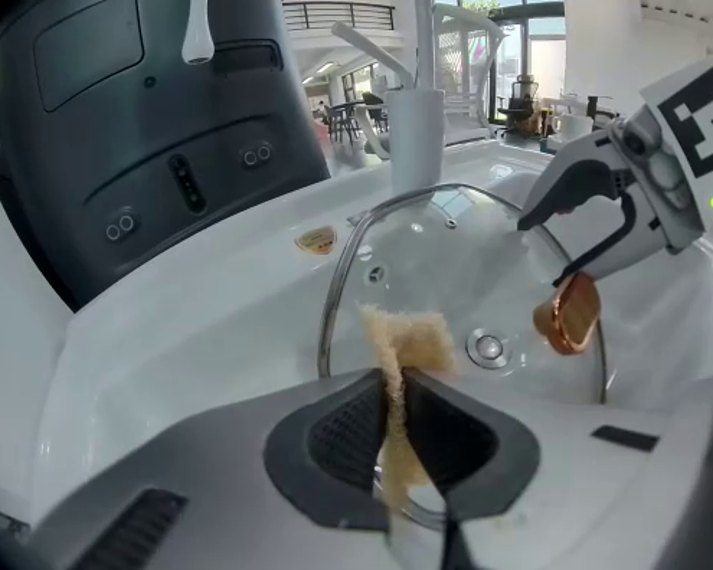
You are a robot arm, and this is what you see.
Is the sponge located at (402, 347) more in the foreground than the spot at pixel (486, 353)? yes
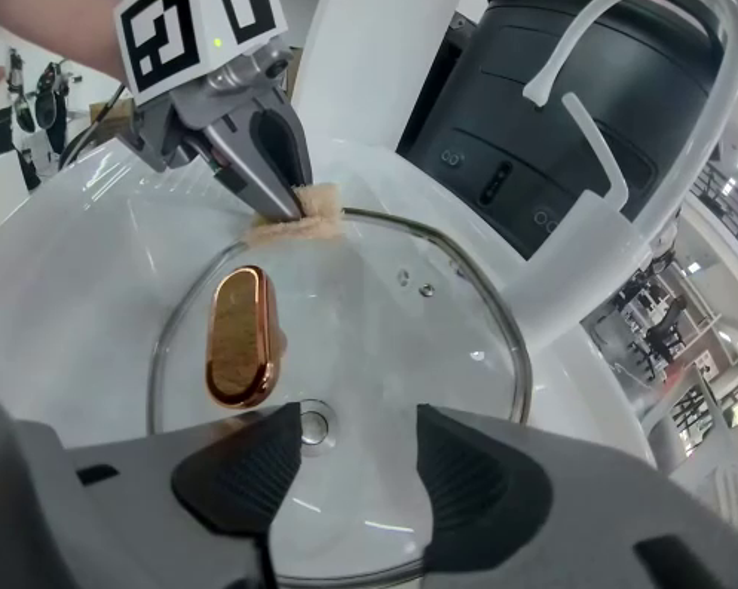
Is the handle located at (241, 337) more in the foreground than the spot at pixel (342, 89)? yes
